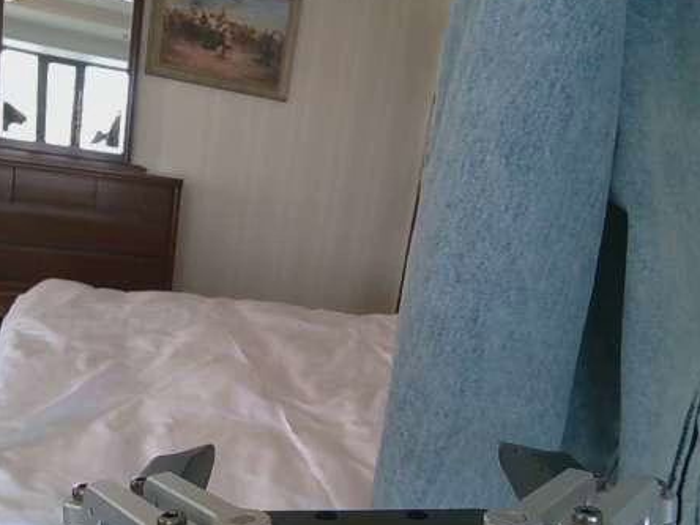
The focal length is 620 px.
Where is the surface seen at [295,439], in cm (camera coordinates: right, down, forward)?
(-8.1, 26.5, 91.0)

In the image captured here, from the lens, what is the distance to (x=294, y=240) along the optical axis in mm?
3831

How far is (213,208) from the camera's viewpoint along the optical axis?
3.629 m

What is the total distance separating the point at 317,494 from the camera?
0.763m

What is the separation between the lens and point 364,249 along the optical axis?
4013 millimetres

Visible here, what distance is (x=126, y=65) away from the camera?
10.923 feet

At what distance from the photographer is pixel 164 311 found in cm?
150.6

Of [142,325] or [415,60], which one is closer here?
[142,325]

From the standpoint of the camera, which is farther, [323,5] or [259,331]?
[323,5]

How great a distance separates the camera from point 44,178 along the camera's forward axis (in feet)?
9.461

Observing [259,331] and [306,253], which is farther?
[306,253]

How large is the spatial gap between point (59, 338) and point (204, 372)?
30.8 cm

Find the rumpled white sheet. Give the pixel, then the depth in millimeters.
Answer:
(167, 387), 1034 millimeters

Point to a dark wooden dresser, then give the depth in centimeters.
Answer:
(40, 227), 290.2 centimeters

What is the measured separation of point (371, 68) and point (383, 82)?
11.5 centimetres

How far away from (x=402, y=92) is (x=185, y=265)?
5.546 ft

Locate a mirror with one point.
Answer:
[65, 62]

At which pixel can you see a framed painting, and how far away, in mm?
(227, 27), 3456 mm

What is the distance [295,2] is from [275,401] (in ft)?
9.941

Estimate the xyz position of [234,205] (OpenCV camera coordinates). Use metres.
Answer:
(-0.681, -0.326, 3.667)

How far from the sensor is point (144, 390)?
3.340 feet
